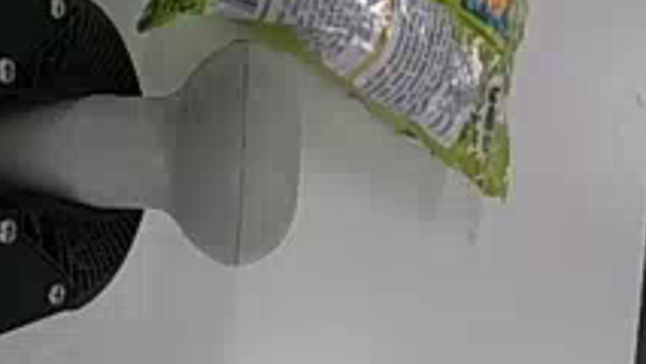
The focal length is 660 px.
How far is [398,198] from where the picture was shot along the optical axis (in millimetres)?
372

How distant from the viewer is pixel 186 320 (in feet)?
0.975

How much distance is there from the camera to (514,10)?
1.202 ft

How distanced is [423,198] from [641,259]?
257mm

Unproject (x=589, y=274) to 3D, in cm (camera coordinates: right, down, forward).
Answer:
(19.9, 6.9, 48.8)

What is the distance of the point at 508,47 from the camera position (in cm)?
36.3

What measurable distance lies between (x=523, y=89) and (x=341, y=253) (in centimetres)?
18.4

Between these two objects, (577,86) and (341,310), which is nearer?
(341,310)

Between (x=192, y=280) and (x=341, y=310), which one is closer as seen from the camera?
(x=192, y=280)

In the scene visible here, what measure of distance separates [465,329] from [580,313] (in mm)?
126

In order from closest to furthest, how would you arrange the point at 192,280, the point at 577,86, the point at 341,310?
the point at 192,280, the point at 341,310, the point at 577,86

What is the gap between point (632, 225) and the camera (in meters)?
0.523

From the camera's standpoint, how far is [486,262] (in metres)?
0.417

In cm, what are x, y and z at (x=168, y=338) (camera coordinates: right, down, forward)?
(-6.7, 6.8, 29.2)

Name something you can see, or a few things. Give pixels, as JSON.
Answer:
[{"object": "scanner", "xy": [238, 153]}]

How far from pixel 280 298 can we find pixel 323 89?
10.8 cm

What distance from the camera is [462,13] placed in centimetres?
32.5

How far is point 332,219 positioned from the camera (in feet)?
1.125
